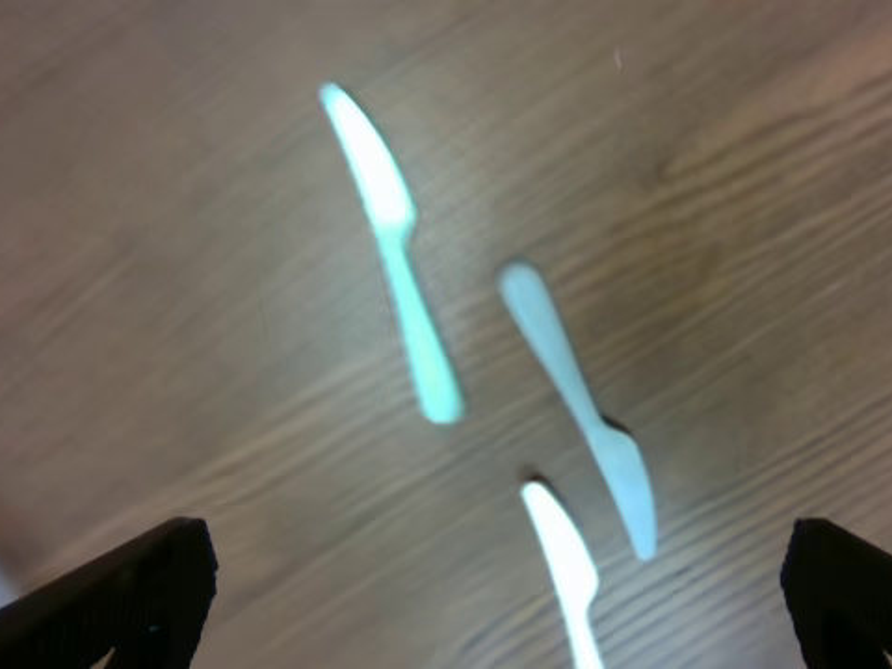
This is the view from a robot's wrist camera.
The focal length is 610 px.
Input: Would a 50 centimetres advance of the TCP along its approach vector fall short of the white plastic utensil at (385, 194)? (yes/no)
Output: No.
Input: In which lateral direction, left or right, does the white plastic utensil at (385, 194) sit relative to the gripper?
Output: Left, that's it.
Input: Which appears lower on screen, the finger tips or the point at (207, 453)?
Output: The finger tips are lower in the image.
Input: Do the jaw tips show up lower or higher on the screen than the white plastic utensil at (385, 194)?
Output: In the photo, the jaw tips appear lower than the white plastic utensil at (385, 194).
